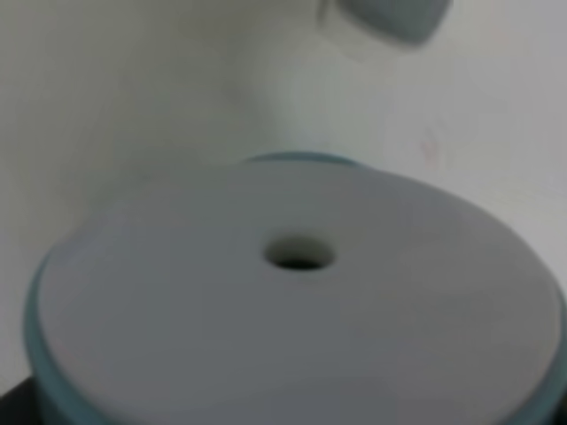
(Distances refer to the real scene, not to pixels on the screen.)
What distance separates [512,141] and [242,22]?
0.135 meters

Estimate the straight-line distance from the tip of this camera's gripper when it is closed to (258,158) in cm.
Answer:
15.4

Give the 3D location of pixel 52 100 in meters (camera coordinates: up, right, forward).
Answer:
(0.054, -0.112, 0.262)

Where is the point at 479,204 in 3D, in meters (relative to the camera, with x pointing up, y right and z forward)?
(0.004, 0.093, 0.261)

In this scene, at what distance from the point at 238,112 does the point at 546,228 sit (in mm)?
158

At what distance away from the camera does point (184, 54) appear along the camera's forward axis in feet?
0.813

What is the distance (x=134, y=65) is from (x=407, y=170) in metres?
0.138

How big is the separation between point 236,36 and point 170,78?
0.120 ft

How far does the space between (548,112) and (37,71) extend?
0.237 metres

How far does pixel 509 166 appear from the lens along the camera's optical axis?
0.842 feet

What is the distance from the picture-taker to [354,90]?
0.251 meters

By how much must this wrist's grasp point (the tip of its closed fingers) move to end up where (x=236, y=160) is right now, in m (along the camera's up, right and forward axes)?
(0.056, -0.026, 0.144)

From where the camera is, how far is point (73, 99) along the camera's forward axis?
261mm

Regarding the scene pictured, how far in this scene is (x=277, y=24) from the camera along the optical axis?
0.240 m

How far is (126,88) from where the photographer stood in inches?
10.11

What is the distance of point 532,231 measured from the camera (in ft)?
0.867

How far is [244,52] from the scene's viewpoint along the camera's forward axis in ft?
0.808

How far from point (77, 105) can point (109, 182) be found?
0.040 meters

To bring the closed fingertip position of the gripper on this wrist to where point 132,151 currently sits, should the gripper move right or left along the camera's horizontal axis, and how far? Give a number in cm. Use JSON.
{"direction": "left", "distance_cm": 7.8}

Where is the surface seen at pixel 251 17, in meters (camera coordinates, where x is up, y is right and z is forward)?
(0.087, -0.015, 0.240)

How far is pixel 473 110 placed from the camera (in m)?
0.250
